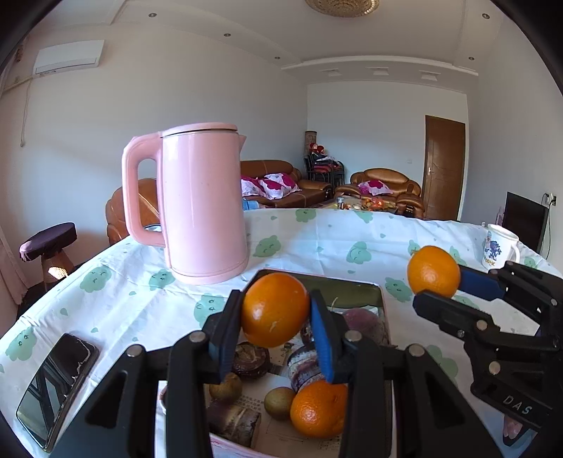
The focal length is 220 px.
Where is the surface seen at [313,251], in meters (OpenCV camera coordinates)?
(0.071, 0.019, 0.404)

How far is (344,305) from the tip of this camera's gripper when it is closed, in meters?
0.15

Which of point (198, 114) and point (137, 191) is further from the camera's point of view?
point (198, 114)

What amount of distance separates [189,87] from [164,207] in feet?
9.01

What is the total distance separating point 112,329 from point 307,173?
4340mm

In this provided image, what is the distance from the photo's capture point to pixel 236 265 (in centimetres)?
33.0

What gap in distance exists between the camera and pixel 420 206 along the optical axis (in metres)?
2.79

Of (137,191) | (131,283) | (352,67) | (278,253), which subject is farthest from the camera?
(352,67)

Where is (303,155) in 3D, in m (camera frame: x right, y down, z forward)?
(0.618, -1.871, 4.434)

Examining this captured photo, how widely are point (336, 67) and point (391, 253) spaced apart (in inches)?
167.21

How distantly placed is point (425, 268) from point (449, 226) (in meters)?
0.47

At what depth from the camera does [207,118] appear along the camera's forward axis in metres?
2.42

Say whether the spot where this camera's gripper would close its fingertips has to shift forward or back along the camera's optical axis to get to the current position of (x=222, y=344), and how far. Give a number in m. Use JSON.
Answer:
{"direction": "back", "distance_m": 0.055}

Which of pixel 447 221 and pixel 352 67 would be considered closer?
pixel 447 221

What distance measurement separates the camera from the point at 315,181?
12.299ft

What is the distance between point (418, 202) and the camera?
9.277 ft

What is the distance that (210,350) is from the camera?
73 mm

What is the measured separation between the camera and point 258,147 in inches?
130.47

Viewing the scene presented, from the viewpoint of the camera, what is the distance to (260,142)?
3318mm

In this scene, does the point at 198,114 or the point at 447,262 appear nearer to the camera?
the point at 447,262

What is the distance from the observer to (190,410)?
0.140 feet

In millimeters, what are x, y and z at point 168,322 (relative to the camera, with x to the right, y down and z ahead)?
(-128, 97, 222)

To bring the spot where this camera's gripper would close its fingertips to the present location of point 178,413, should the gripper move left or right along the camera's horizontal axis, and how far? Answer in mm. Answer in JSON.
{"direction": "left", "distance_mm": 27}

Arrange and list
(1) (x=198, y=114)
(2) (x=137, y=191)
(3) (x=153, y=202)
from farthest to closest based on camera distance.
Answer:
(1) (x=198, y=114) → (3) (x=153, y=202) → (2) (x=137, y=191)

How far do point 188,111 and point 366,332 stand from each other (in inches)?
113.25

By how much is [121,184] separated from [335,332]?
2435mm

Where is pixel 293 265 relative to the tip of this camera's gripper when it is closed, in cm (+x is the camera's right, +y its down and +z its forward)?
(3.1, 0.5, 22.5)
